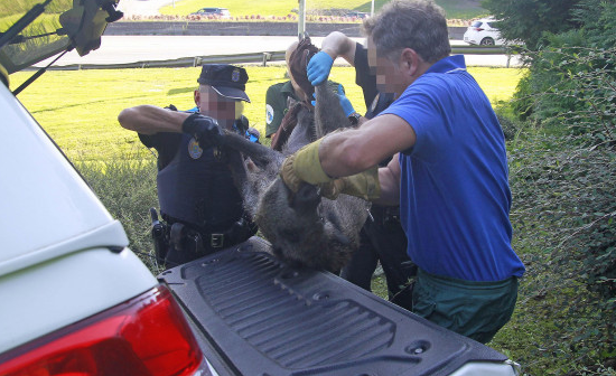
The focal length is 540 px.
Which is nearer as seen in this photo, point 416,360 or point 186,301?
point 416,360

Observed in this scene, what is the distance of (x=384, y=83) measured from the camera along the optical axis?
8.23 feet

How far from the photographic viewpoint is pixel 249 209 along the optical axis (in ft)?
10.4

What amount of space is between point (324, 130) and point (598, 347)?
81.4 inches

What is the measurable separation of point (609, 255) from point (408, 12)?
5.55 feet

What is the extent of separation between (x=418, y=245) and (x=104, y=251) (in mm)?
1551

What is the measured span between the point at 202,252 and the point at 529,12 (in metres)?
6.32

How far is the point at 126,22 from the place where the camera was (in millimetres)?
36154

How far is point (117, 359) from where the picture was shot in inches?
42.6

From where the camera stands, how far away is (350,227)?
3035 millimetres

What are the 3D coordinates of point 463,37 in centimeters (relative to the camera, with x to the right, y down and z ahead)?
(971, -943, 3291)

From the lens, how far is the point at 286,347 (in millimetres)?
1995

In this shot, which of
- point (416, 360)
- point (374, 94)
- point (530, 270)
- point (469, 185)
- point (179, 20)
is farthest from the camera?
point (179, 20)

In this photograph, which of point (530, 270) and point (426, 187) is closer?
point (426, 187)

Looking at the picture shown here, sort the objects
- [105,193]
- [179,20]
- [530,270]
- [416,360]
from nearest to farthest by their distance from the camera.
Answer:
[416,360]
[530,270]
[105,193]
[179,20]

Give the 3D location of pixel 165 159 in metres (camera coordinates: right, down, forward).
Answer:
(-0.94, -0.19, 3.64)

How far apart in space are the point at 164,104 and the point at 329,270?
11.1 metres

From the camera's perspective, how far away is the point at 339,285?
2.47 m

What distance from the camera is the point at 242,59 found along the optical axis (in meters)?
20.7

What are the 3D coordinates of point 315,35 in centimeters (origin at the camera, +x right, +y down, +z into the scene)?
(49, -963, 3386)

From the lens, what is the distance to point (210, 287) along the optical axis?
8.67 ft

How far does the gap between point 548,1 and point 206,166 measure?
20.4ft

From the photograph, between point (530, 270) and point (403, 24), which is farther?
point (530, 270)
